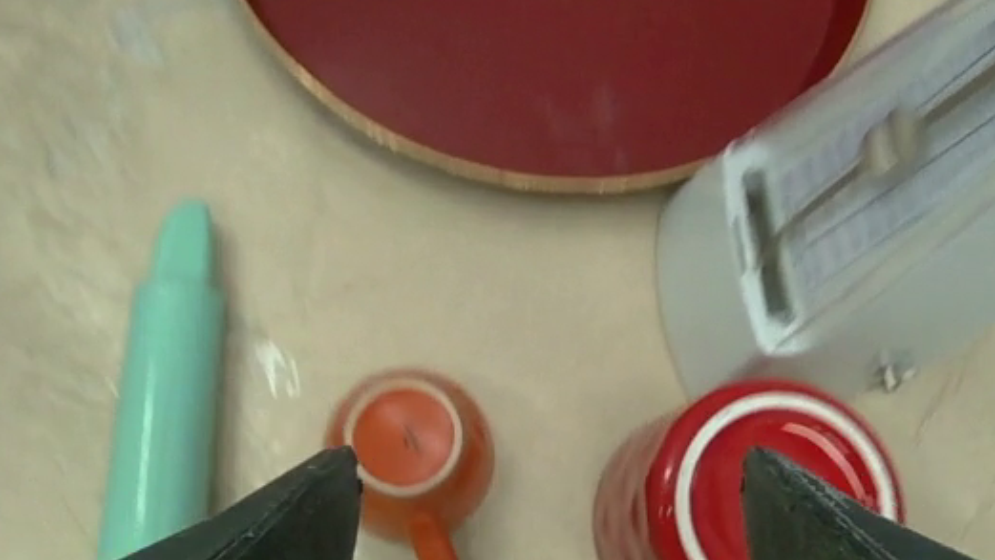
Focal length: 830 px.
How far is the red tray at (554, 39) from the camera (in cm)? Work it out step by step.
True size ≈ 25.4 cm
Edges: (272, 43), (848, 43)
Size in the image = 848 - 272 = 576 px
Distance = focal length × true size / size in the image = 830 × 25.4 / 576 = 36.6 cm
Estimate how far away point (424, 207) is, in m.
0.346
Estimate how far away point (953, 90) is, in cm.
20.6
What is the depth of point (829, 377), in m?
0.313
